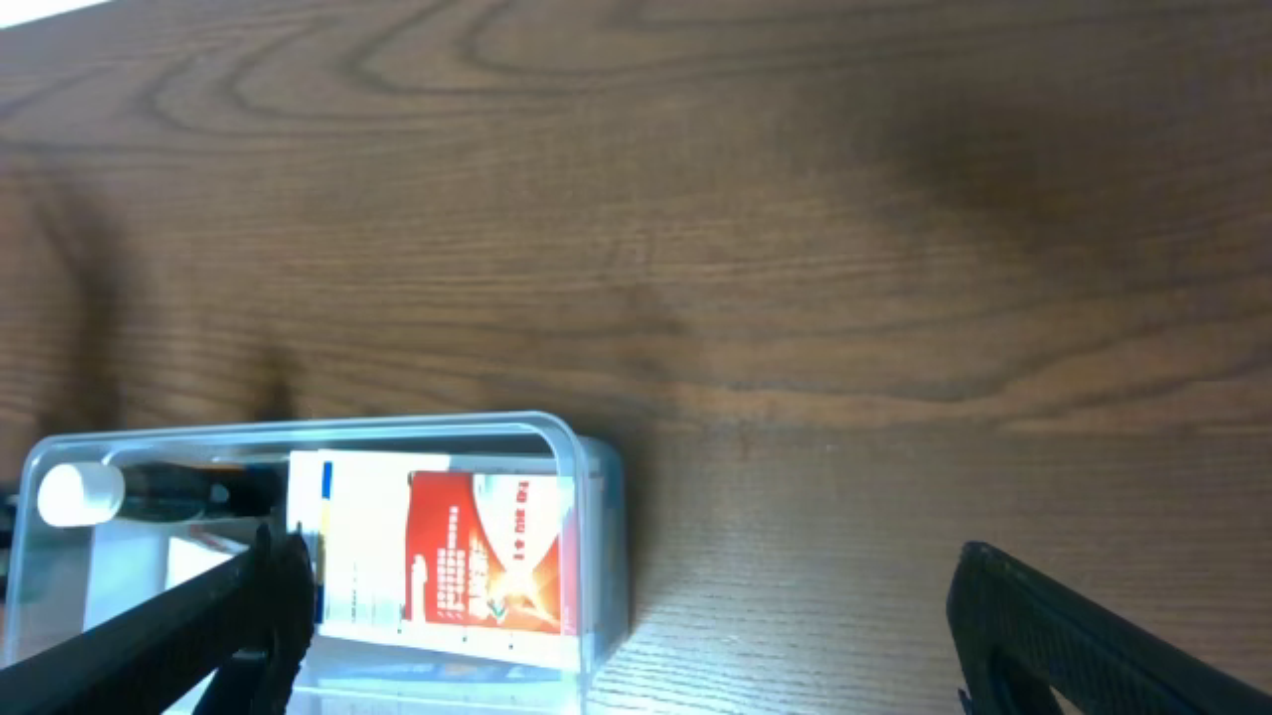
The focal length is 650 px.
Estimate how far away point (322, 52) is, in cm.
44.8
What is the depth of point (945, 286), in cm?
30.5
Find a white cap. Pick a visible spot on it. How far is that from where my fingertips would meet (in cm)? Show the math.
Where the fingertips would meet: at (628, 591), depth ≈ 9.5 cm
White cap: at (82, 487), depth ≈ 30.2 cm
Ahead = object depth - fingertip depth = 30.2 - 9.5 = 20.7 cm
Right of the fingertips ≈ -25.9 cm
Down from the fingertips ≈ 2.8 cm
Distance = √(ahead² + right² + down²) = √(20.7² + (-25.9)² + 2.8²) = 33.3 cm
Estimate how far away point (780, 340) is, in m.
0.326
